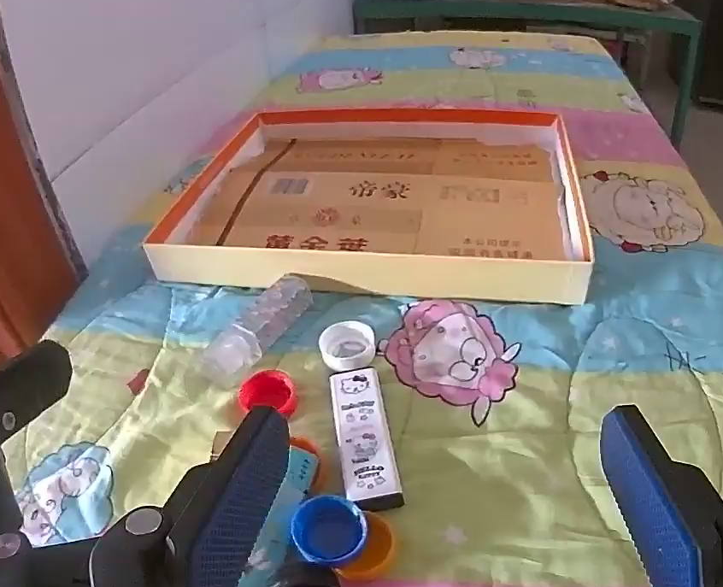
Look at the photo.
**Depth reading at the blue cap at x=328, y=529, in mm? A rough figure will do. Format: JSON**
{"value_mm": 205}

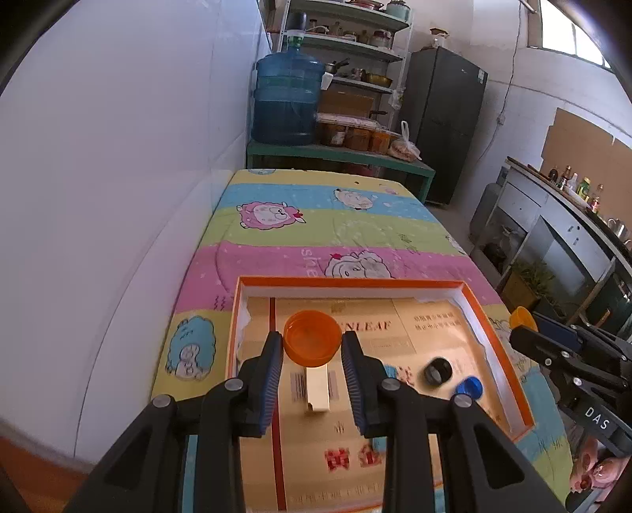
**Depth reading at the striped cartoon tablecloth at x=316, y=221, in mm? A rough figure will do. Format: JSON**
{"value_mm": 428}

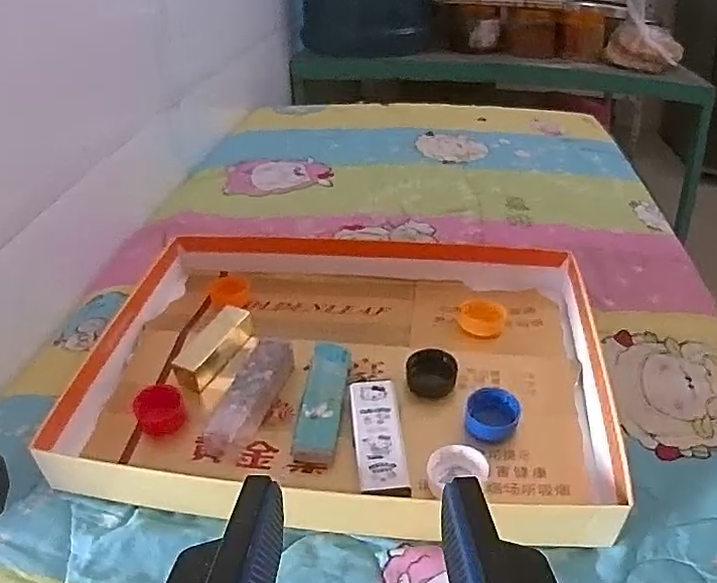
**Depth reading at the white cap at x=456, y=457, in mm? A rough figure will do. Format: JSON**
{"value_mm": 309}

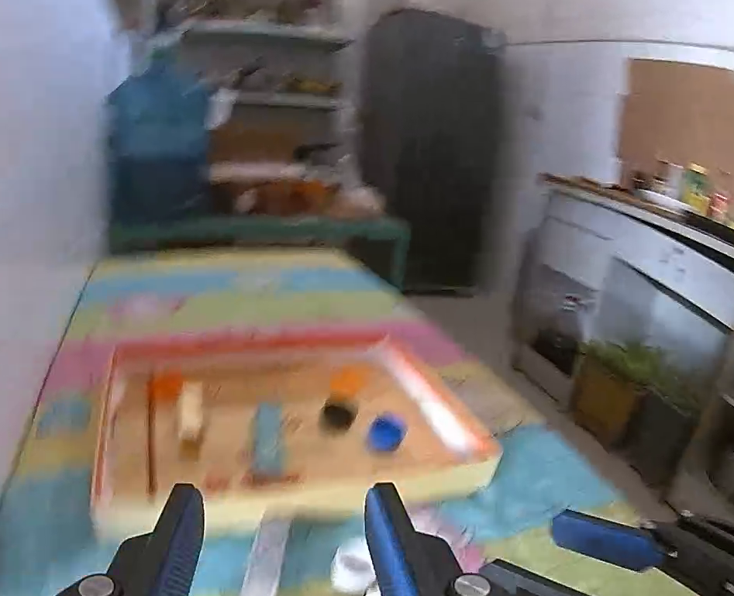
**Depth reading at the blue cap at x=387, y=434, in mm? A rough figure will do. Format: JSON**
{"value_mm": 407}

